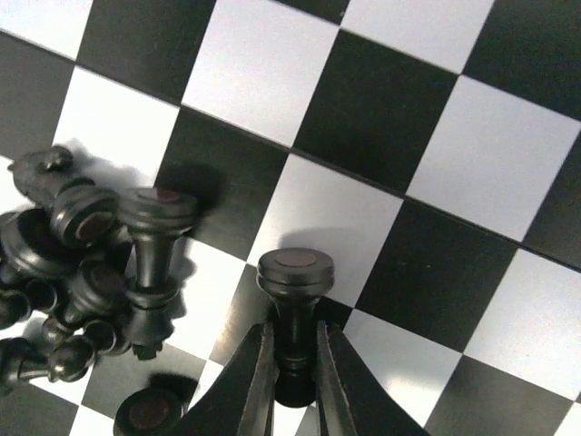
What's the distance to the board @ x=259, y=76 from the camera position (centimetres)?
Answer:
9.0
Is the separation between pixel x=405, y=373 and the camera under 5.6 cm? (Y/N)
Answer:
N
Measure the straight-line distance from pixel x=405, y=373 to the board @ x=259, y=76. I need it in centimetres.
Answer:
8.8
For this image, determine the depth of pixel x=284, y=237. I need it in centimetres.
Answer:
9.5
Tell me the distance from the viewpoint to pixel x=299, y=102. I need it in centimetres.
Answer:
9.0
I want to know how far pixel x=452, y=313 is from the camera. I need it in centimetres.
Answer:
9.3
